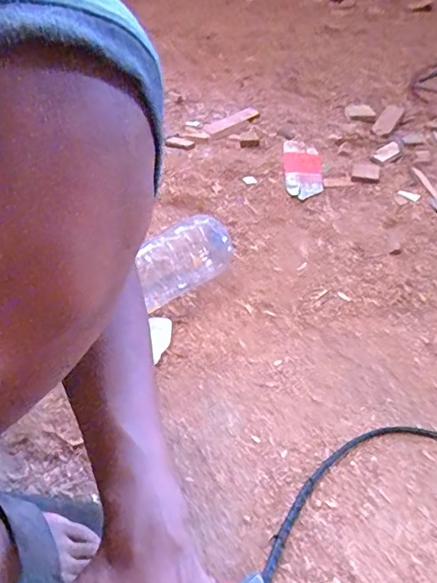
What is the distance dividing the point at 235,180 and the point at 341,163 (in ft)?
0.689

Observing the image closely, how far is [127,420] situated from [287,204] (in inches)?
26.09

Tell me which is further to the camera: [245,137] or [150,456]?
[245,137]

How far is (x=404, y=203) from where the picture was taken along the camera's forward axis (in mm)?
939

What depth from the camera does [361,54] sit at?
1298 mm

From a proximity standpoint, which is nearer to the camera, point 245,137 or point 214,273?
point 214,273

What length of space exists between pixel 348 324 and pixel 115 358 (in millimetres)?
423

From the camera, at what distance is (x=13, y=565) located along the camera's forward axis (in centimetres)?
40.1

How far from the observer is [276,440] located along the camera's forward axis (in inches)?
22.39

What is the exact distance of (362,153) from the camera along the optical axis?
107.3 centimetres

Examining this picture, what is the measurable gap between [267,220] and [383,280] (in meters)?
0.229

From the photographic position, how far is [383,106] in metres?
1.198

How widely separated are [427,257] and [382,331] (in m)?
0.191

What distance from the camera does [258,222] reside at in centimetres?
88.5

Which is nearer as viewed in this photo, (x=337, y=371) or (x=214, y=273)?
(x=337, y=371)

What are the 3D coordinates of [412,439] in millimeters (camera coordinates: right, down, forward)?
(212, 161, 571)

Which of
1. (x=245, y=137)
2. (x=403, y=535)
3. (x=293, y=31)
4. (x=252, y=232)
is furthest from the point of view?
(x=293, y=31)

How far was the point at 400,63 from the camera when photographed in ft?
4.454

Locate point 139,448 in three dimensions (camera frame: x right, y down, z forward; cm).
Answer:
(-5.1, 10.2, 33.7)

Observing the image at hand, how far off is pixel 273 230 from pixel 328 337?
0.254 m

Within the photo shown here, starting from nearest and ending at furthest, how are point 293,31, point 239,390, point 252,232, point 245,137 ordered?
point 239,390, point 252,232, point 245,137, point 293,31

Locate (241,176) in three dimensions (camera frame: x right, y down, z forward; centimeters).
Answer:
(4.4, -22.0, 99.5)

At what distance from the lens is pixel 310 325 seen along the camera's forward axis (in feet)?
2.287
